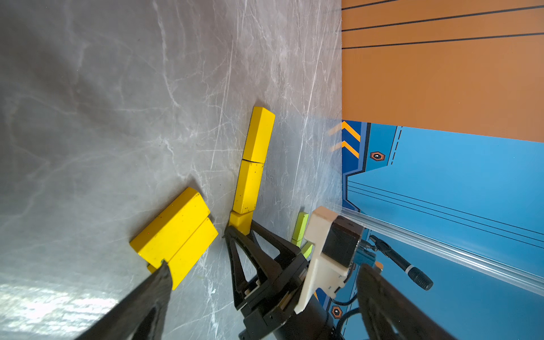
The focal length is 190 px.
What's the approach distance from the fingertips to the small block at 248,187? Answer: Approximately 13.3 cm.
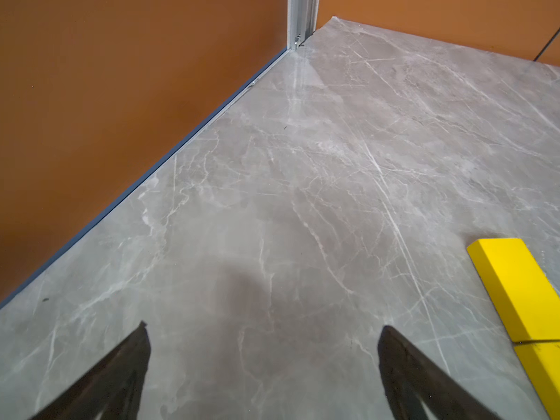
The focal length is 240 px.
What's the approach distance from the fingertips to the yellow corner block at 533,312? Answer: Approximately 3.7 cm.
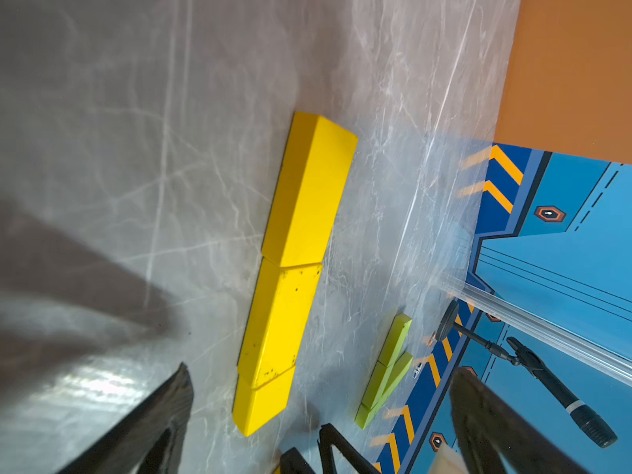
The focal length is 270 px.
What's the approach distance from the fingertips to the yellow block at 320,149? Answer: Approximately 4.7 cm.
